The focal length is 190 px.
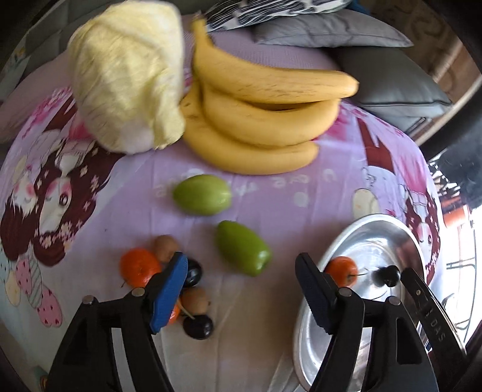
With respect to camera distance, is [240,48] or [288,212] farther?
[240,48]

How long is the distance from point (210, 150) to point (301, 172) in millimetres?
110

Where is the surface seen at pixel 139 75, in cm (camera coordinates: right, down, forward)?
(-6.6, -8.7, 8.5)

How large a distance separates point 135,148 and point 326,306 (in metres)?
0.205

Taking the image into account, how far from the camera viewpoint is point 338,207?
0.648 feet

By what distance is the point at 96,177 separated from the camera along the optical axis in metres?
0.174

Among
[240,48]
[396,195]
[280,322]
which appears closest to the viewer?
[280,322]

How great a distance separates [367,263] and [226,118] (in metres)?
0.229

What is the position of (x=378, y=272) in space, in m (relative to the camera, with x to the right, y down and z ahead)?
(0.181, 0.085, 0.182)

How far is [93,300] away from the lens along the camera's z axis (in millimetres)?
61

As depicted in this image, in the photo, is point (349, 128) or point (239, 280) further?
point (349, 128)

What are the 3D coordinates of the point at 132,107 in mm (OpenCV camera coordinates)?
(-79, -73, 105)

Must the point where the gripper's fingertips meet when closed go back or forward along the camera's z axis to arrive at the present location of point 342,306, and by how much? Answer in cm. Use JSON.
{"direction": "back", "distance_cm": 6.9}

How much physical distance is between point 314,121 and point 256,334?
0.724 feet

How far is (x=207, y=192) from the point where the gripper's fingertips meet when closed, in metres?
0.061

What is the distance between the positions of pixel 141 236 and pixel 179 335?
0.104 meters

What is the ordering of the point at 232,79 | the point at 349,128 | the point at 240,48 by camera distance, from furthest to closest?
the point at 240,48 > the point at 349,128 > the point at 232,79

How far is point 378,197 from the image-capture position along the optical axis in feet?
0.704

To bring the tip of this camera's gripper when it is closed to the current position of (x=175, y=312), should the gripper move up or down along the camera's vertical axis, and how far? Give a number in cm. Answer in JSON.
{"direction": "down", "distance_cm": 5.3}

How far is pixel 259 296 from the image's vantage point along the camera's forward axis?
160 millimetres

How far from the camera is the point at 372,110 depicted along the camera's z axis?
0.291 meters

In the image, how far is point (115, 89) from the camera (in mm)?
83

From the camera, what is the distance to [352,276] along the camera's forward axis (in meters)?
0.147

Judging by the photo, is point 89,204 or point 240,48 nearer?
point 89,204

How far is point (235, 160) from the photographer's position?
181mm

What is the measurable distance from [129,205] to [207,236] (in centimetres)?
9.1

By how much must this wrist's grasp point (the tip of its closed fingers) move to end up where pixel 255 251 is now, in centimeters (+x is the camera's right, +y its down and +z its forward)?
(1.2, 0.1, 1.6)
